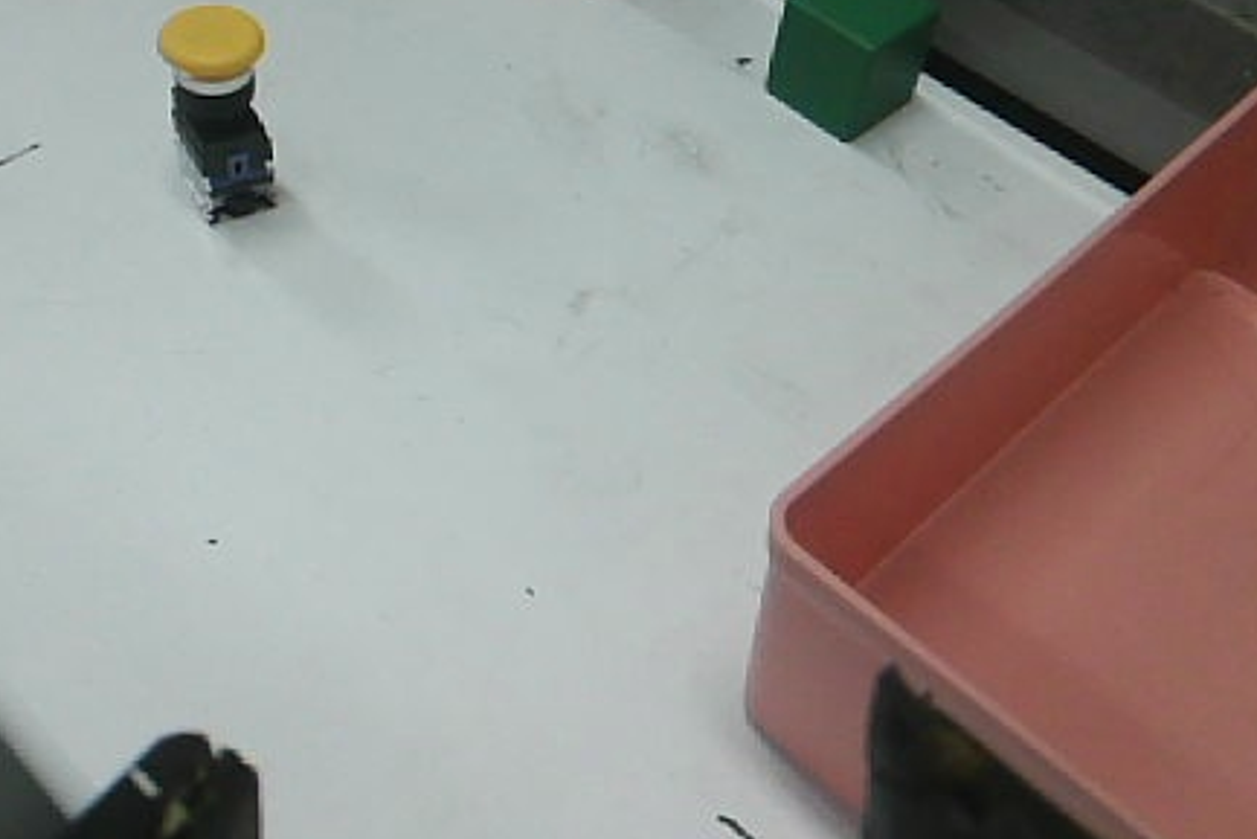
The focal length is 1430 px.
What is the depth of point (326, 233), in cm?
57.2
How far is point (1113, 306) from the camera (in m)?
0.513
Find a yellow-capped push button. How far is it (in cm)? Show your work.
Pixel: (207, 42)
Endpoints: (161, 43), (262, 43)
Span in the image = 262 − 161 = 101 px
True span ≈ 3.6 cm
Depth = focal length × true span / span in the image = 1430 × 3.6 / 101 = 51.0 cm
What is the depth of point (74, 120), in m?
0.599
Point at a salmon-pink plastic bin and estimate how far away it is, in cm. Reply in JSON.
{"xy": [1151, 529], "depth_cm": 50.2}
